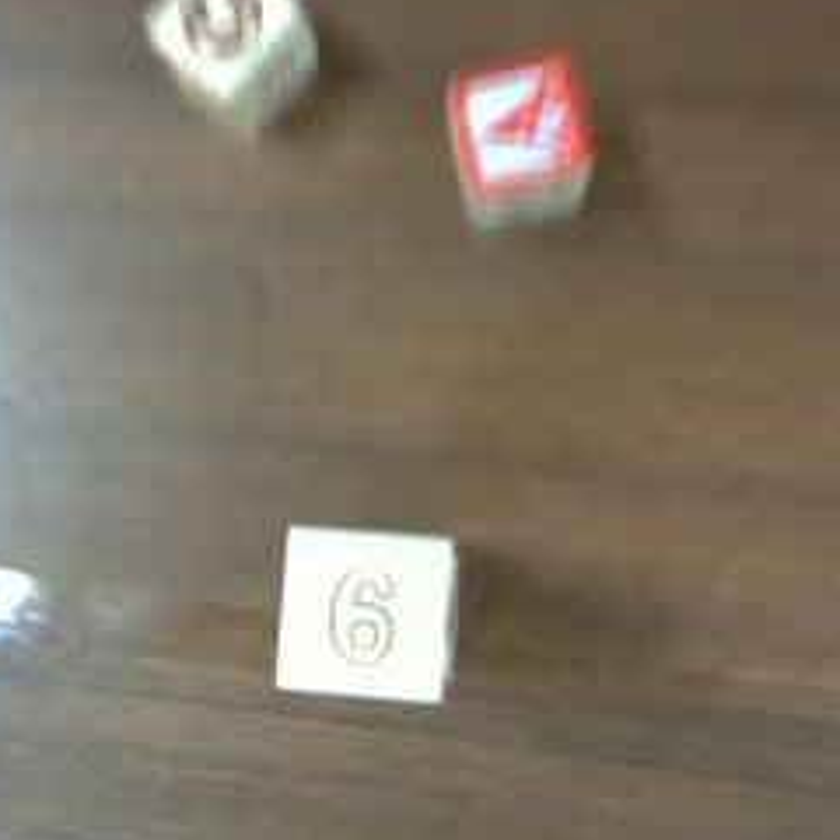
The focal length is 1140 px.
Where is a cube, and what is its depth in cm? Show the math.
Position in the image: (369, 614)
Endpoints: (281, 607), (452, 621)
Size in the image = √((452 - 281)² + (621 - 607)²) = 172 px
True size ≈ 3.1 cm
Depth = focal length · true size / size in the image = 1140 · 3.1 / 172 = 20.5 cm
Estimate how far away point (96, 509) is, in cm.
30.5
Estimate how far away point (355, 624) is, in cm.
20.4
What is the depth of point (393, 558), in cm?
20.5
